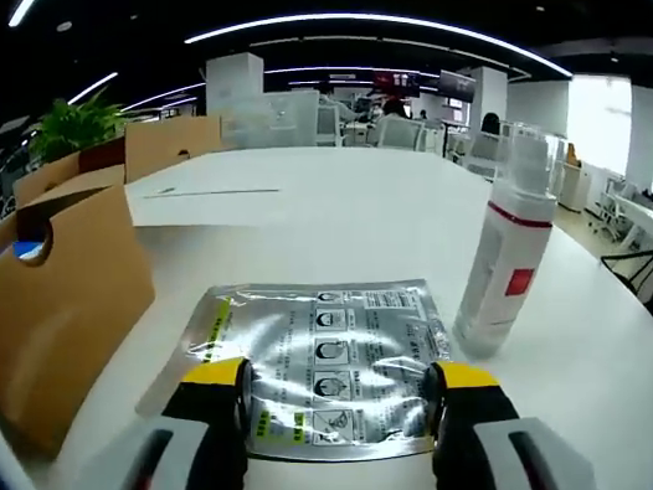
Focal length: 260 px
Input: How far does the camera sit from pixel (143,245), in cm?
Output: 25.0 centimeters, roughly.
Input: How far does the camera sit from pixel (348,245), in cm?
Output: 24.4 centimeters, roughly.
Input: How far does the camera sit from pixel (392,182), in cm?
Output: 45.1 centimeters, roughly.
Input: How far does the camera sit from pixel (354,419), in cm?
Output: 9.0 centimeters, roughly.
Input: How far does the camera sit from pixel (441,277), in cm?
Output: 19.4 centimeters, roughly.
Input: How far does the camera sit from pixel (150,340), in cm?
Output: 13.2 centimeters, roughly.
